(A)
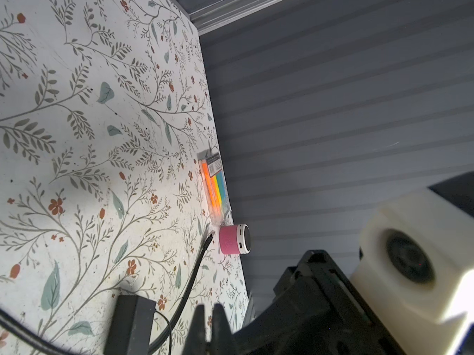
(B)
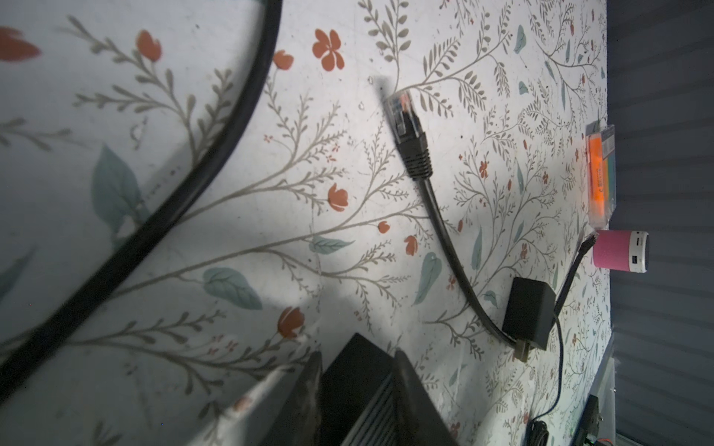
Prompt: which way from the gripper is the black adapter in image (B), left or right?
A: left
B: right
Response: B

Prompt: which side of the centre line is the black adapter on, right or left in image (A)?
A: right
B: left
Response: B

